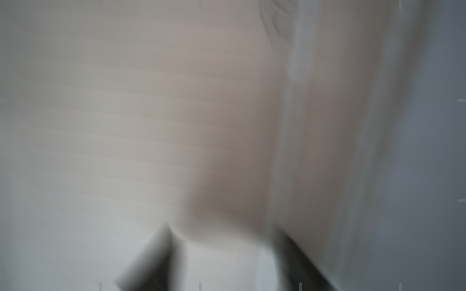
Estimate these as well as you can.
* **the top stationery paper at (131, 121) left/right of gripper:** left
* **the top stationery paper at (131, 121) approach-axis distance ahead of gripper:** 2.5cm
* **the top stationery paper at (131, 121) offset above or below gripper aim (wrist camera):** up 5.9cm
